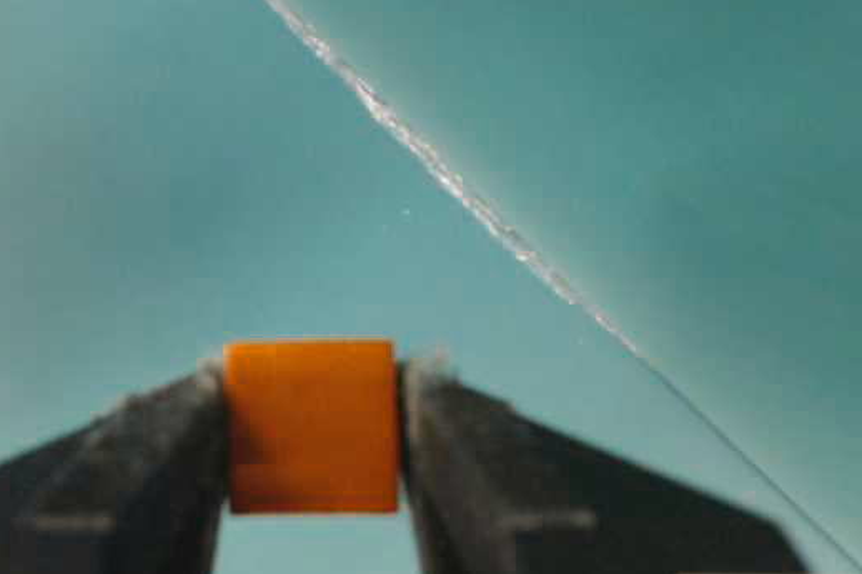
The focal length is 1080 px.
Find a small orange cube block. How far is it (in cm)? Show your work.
Position in the image: (313, 405)
Edge pixels: (310, 341), (314, 510)
Size in the image = sqrt((314 - 310)^2 + (510 - 341)^2) = 169 px
True size: about 2.2 cm
Distance from the camera = focal length * true size / size in the image = 1080 * 2.2 / 169 = 14.1 cm
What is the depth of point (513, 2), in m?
0.29
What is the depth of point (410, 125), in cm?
30.8
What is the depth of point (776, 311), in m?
0.29
